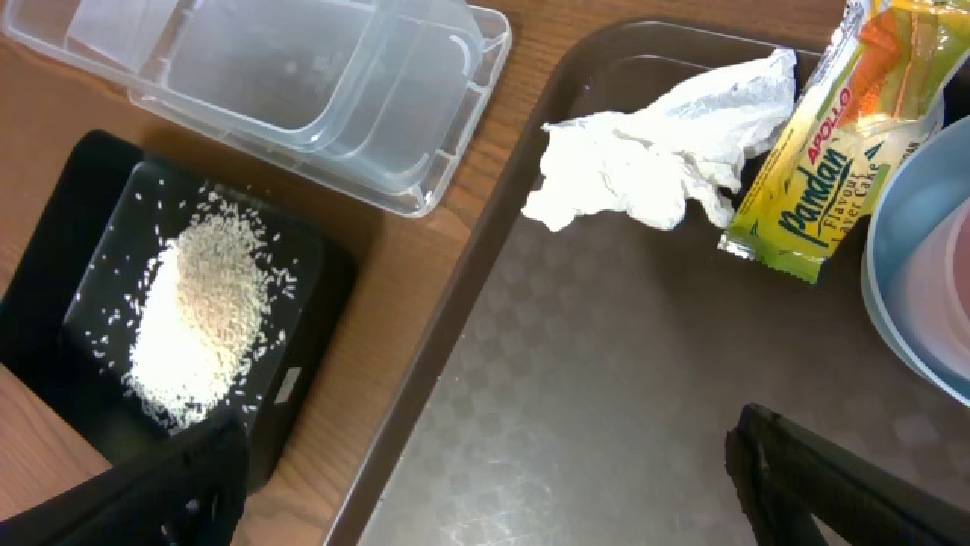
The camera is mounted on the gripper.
approach-axis distance from the fingertips to the white tissue:
16.4 centimetres.
end effector move to the light-blue bowl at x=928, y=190 (L/R, U/D, F/B):
16.3 centimetres to the right, 2.4 centimetres up and 10.3 centimetres forward.
the white tissue vertical displacement from gripper boresight, wrist camera:
2.3 centimetres up.
L/R of the white tissue w.r.t. gripper:
Right.
